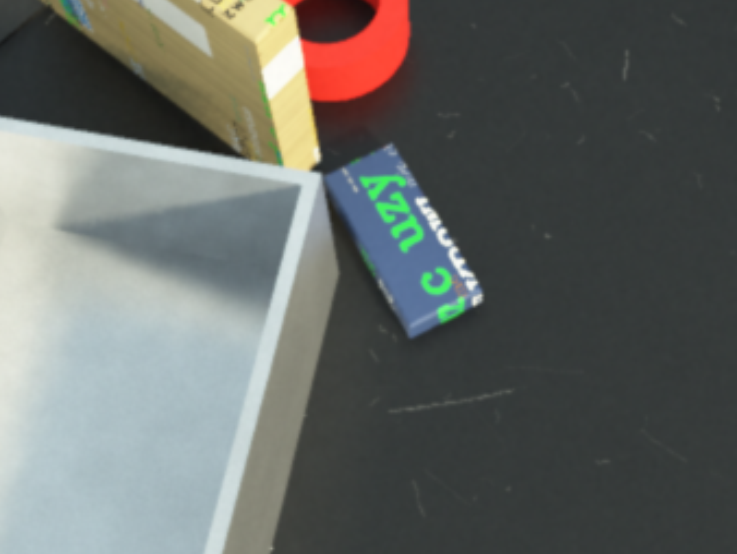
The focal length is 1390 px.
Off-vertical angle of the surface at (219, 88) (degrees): 0°
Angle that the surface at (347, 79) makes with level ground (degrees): 90°
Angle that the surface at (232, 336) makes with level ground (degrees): 0°
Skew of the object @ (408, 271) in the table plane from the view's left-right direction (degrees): 62°
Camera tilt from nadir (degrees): 23°
